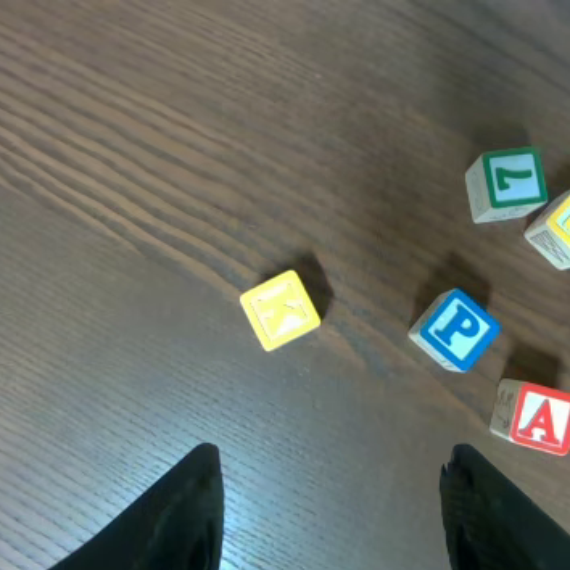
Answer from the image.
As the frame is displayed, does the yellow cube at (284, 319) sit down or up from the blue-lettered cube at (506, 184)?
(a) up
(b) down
b
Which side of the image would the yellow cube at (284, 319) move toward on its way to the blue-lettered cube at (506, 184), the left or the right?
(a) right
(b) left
a
